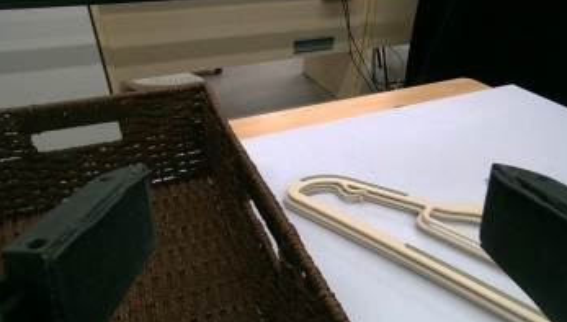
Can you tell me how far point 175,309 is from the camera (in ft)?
0.924

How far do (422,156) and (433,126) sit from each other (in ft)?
0.314

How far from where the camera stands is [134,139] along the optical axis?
0.372m

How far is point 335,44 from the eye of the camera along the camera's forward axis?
5.629 feet

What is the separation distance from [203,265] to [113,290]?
254mm

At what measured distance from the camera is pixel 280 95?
2.077 m

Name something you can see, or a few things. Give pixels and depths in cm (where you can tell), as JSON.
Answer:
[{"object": "basket", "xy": [178, 125], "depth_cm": 38.3}, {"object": "hanger", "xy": [424, 259]}]

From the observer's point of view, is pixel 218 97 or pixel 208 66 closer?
pixel 208 66

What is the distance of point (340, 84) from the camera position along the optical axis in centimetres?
199.8

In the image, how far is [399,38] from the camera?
1.842m

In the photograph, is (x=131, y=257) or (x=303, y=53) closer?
(x=131, y=257)

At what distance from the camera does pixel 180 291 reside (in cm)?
29.5

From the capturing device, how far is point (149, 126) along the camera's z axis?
372 millimetres

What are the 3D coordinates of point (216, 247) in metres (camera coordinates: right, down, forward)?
(-0.063, 0.082, 0.335)

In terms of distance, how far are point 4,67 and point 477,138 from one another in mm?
1395

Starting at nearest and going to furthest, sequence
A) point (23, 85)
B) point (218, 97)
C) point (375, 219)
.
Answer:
point (375, 219) → point (23, 85) → point (218, 97)

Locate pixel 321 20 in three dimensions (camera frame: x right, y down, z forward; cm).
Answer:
(17.2, -64.4, 161.5)

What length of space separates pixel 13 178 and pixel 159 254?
0.539 ft
